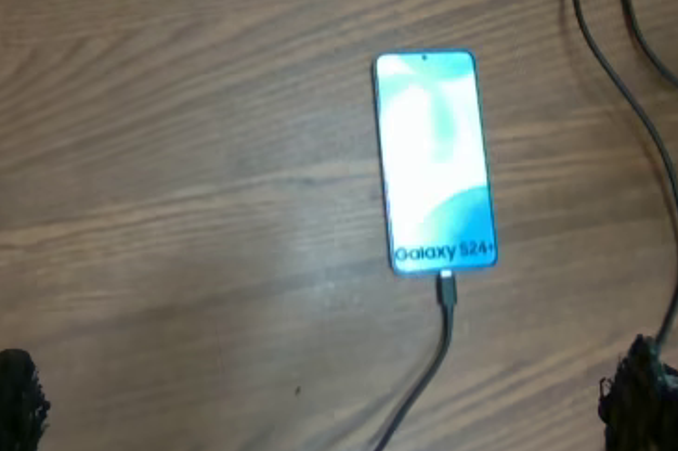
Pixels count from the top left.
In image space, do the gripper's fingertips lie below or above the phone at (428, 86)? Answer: below
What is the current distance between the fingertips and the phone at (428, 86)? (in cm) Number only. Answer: 35.8
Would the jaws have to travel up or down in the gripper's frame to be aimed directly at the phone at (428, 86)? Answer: down
